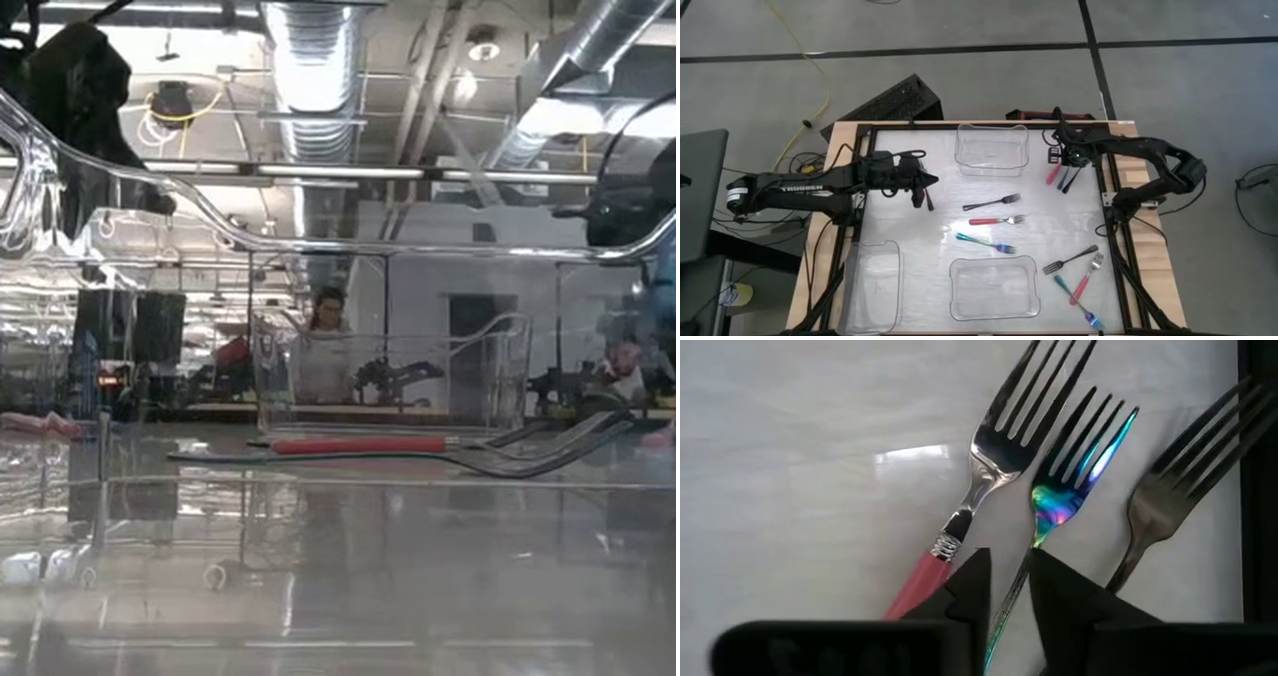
estimated 3D distance, the spot at pixel x=701, y=451 to the iridescent teal fork @ x=1072, y=461: 0.159 meters
the spot at pixel x=706, y=483 ↔ the spot at pixel x=916, y=488 distance: 0.090 meters
the iridescent teal fork @ x=1072, y=461 range from camera: 0.130 meters
the spot at pixel x=995, y=541 to the spot at pixel x=1045, y=474 straight line: 0.036 meters
the spot at pixel x=1011, y=537 depth estimate: 0.133 meters
range to the spot at pixel x=701, y=451: 0.128 meters
the spot at pixel x=1058, y=595 camera distance: 0.078 meters
line length the spot at pixel x=1058, y=595 to the spot at pixel x=1011, y=537: 0.057 meters
